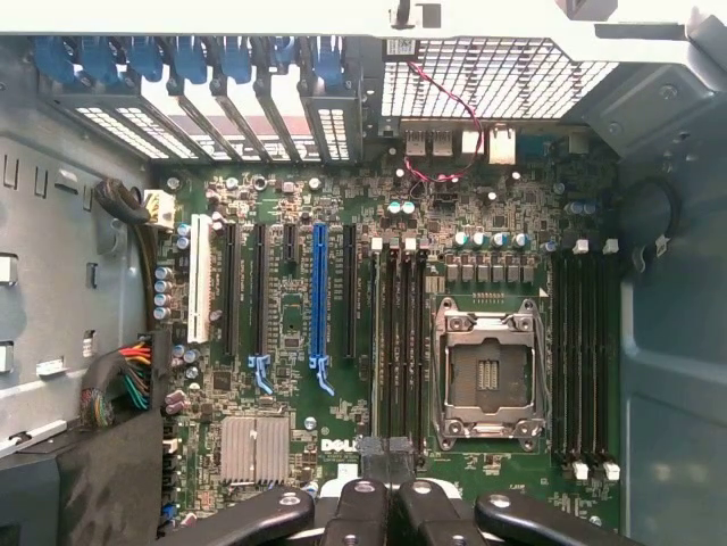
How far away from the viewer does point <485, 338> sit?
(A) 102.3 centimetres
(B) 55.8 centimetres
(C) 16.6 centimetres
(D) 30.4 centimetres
(D)
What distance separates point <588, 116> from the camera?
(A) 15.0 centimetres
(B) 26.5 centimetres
(B)
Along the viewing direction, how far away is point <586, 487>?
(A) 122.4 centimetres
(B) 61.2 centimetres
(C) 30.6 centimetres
(C)
